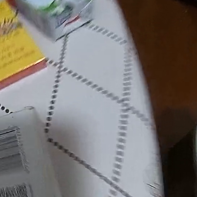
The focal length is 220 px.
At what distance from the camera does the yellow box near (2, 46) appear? 180 mm
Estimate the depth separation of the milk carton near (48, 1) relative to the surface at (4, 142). 59 mm
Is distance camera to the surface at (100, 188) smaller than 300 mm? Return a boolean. true
